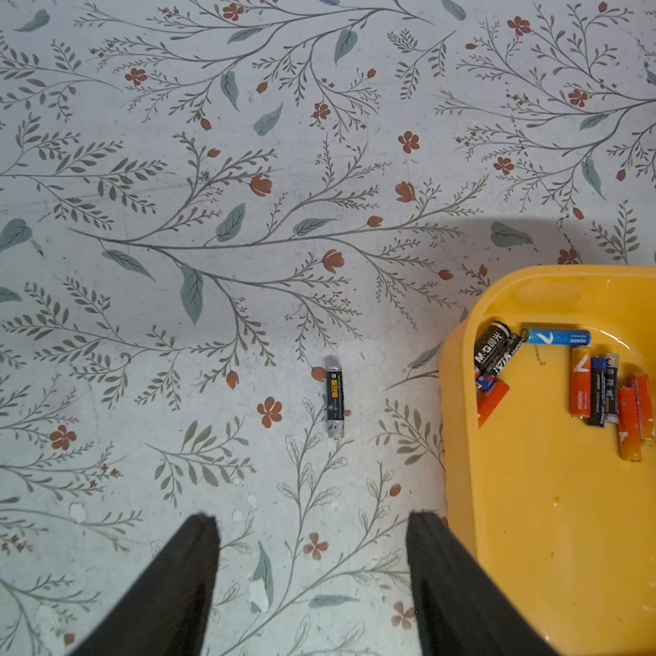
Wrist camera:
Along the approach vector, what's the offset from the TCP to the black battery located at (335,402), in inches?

4.8 inches along the approach axis.

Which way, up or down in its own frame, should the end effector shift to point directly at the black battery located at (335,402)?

Go down.

